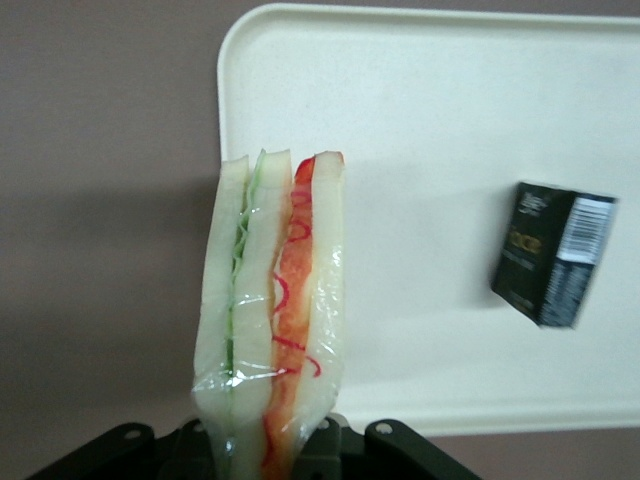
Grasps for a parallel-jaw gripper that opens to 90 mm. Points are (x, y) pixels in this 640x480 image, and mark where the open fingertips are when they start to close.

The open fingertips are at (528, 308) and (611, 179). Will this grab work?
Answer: No

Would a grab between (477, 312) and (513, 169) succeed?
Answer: No

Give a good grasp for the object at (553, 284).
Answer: [[510, 315], [569, 177]]

